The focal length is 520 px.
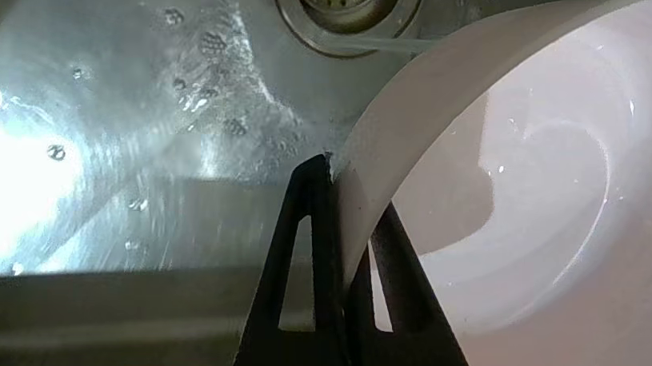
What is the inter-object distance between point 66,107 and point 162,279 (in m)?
0.14

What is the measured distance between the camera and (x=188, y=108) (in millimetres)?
332

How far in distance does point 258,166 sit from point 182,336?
13.4 centimetres

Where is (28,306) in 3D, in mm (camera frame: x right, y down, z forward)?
(-197, 82, 325)

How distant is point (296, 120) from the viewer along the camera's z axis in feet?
1.21

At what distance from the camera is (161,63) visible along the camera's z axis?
12.47 inches

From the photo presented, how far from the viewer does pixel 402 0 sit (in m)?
0.37

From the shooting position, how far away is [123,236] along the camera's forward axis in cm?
33.9

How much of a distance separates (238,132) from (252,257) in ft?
0.32

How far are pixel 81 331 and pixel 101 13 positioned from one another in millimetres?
211

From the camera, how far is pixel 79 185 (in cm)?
31.7

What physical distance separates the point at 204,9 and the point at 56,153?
0.416ft

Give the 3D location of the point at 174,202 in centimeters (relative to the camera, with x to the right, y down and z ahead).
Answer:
(-10.4, 1.3, 34.8)

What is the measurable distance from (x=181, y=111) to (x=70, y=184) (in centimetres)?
8.4

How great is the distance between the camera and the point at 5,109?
28.4 cm

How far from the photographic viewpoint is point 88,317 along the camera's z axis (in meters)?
0.35

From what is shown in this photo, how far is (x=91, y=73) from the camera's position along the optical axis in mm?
300

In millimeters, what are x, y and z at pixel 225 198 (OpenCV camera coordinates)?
(-71, 11, 362)
